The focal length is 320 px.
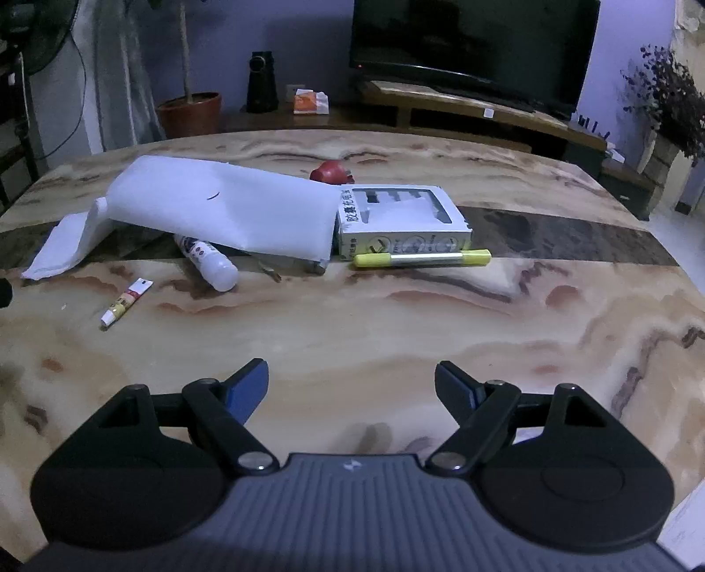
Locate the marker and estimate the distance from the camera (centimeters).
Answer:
(422,259), 28.7 centimeters

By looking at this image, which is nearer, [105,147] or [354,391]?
[354,391]

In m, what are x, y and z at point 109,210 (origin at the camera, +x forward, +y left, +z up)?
(0.244, 0.232, 0.072)

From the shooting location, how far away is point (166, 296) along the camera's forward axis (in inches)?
9.54

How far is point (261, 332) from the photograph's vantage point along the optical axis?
0.23 metres

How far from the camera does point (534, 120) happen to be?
1.03 m

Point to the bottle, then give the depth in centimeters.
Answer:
(211, 263), 24.2 centimeters

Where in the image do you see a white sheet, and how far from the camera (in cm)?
(220, 204), 27.1 cm

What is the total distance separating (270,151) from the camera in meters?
0.48

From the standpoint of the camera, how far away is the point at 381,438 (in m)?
0.18

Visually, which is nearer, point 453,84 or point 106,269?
point 106,269

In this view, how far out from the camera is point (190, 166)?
28.2cm

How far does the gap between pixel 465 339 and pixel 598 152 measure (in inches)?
61.67

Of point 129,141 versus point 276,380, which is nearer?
point 276,380

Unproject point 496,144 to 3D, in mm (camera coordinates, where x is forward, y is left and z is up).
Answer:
(1103, -555, 550)

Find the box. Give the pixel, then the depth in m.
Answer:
(403, 219), 0.292 m

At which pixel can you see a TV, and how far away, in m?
(476, 39), 0.930 m

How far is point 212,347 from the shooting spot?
0.21 metres

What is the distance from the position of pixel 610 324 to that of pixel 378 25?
3.821ft

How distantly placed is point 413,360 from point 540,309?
0.456 ft

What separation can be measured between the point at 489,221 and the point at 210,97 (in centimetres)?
114.0

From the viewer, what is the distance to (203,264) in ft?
0.80
